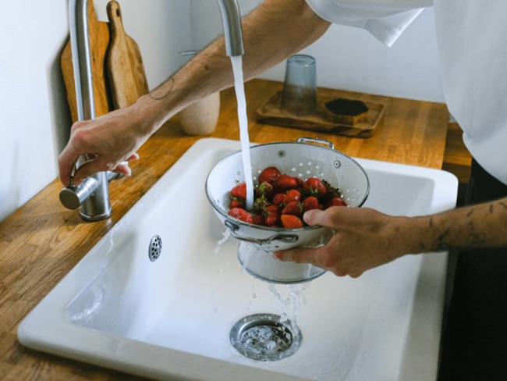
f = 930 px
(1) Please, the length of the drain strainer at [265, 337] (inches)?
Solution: My estimate is 4.7 inches.
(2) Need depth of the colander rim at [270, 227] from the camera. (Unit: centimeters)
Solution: Roughly 135.9 centimeters.
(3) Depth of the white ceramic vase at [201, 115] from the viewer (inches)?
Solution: 75.2 inches from the camera.
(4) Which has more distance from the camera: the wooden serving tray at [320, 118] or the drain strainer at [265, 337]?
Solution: It's the wooden serving tray.
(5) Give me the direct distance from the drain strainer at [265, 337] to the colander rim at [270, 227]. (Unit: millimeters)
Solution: I'd say 292 millimeters.
